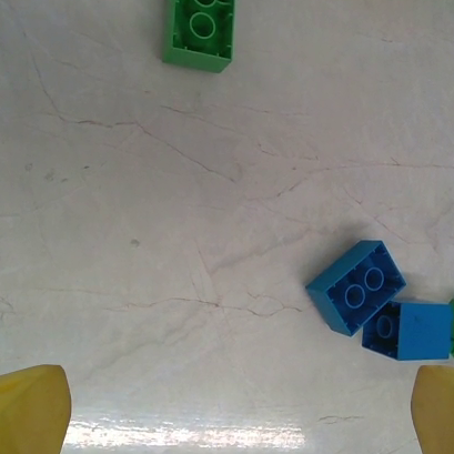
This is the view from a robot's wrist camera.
Slicing the image top to bottom at a point between the blue brick at pixel column 355, row 285 and the long green brick at pixel column 201, row 12, would the blue brick at pixel column 355, row 285 be in the left or right half? right
If you widened the canvas to add room next to the blue brick at pixel column 355, row 285 on the side away from the long green brick at pixel column 201, row 12, which edge would you extend, right or left? right
